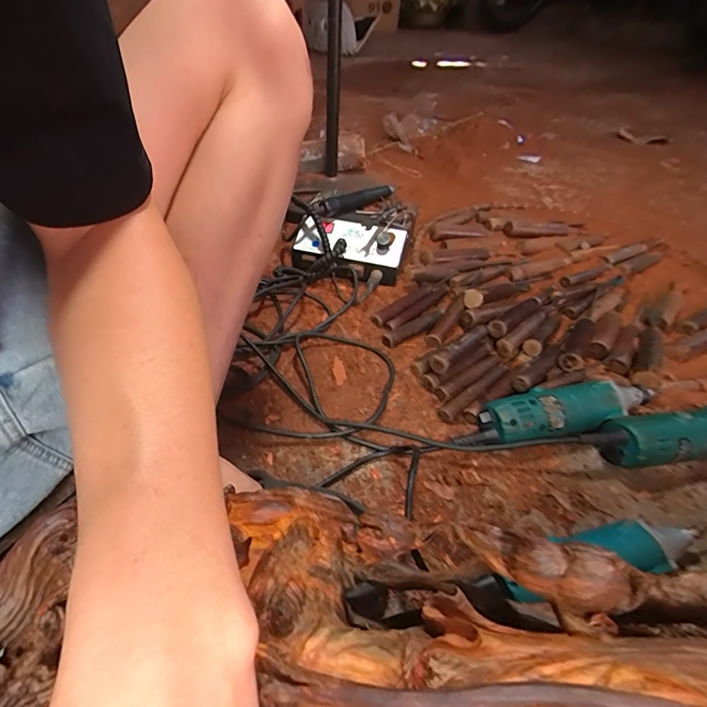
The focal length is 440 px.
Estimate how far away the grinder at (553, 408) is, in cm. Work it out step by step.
Opposite edges: (479, 421), (647, 397)
Actual size ≈ 19.0 cm
Size in the image = √((647 − 479)² + (421 − 397)²) = 170 px
Depth = focal length × actual size ÷ size in the image = 440 × 19.0 ÷ 170 = 49.2 cm
